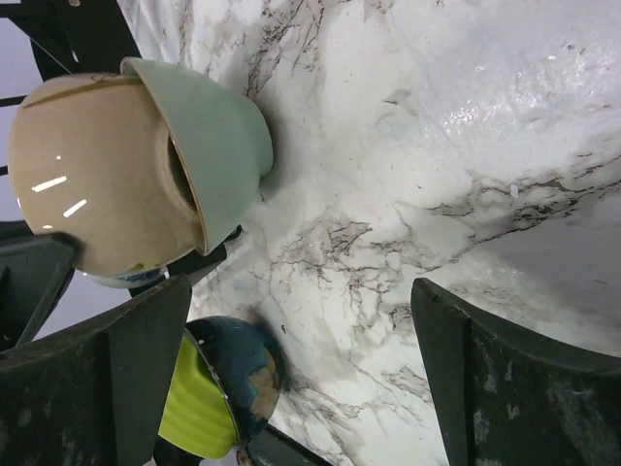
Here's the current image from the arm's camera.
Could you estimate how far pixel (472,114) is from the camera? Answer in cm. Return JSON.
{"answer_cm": 13.6}
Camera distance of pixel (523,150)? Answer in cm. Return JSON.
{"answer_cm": 12.6}
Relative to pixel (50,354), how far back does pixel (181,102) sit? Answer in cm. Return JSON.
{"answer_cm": 9.8}
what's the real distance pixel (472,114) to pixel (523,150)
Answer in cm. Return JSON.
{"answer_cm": 2.2}
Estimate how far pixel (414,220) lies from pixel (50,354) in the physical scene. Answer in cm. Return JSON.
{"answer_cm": 14.3}
